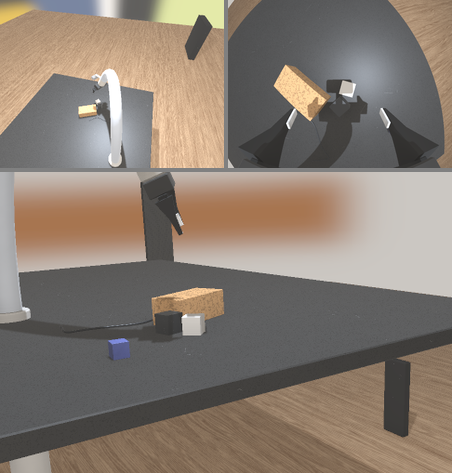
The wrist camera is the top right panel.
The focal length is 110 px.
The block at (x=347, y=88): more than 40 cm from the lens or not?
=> No
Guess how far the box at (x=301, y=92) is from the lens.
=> Somewhere near 25.0 cm.
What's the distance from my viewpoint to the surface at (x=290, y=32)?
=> 30.9 cm.
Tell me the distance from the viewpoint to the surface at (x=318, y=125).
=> About 30.5 cm.
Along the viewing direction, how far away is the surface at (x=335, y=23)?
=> It's about 28.8 cm away.
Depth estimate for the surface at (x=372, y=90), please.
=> It's about 28.1 cm away.
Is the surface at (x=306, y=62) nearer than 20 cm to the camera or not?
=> No
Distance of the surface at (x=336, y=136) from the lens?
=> That's 29.9 cm.
